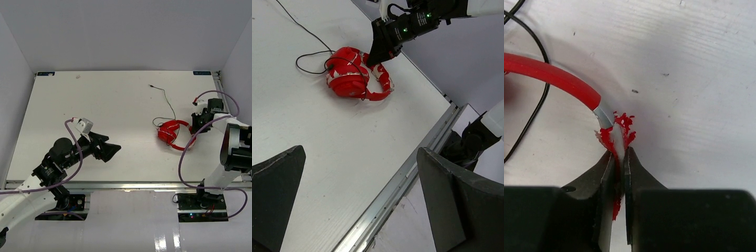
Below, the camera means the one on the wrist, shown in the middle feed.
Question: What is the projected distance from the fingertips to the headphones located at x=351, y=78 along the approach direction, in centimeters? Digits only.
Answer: 26.9

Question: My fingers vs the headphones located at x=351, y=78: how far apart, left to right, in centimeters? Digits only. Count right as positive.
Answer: -2.8

